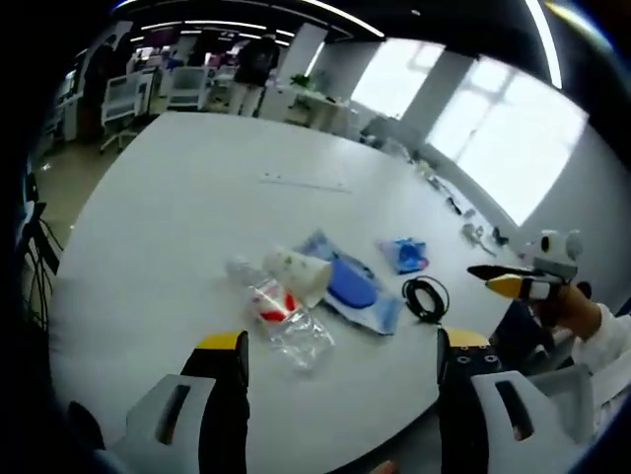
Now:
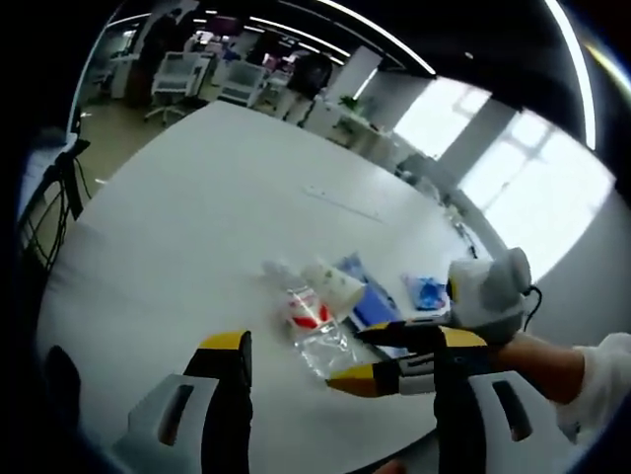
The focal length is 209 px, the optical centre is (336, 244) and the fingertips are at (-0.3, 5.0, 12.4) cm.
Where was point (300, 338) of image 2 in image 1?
[273, 332]
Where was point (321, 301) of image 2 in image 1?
[286, 290]
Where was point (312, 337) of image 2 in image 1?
[286, 328]
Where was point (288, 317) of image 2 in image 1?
[256, 313]
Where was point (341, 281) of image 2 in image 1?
[302, 265]
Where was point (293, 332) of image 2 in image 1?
[265, 327]
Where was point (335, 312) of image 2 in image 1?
[303, 298]
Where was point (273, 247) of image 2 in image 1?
[235, 245]
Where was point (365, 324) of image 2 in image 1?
[342, 302]
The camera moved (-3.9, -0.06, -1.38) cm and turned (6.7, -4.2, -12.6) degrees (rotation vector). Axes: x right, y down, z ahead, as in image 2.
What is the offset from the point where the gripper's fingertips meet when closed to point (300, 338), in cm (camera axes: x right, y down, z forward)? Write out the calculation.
Same point in image 1: (273, 332)
Lens distortion: too large to triangulate
Depth by eye ≈ 23.0 cm
Right of the camera ≈ -4.3 cm
Down from the camera ≈ 11.2 cm
From the fingertips = (right, down, depth) - fingertips = (-4.3, 11.2, 23.0) - (-0.3, 5.0, 12.4) = (-4.0, 6.2, 10.6) cm
Is that point where the fingertips would close? no
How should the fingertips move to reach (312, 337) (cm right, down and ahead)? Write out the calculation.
Same point in image 1: (286, 328)
Lens distortion: too large to triangulate
Depth by eye ≈ 22.5 cm
Right of the camera ≈ -2.8 cm
Down from the camera ≈ 10.8 cm
From the fingertips = (right, down, depth) - fingertips = (-2.8, 10.8, 22.5) - (-0.3, 5.0, 12.4) = (-2.5, 5.8, 10.1) cm
Is that point where the fingertips would close? no
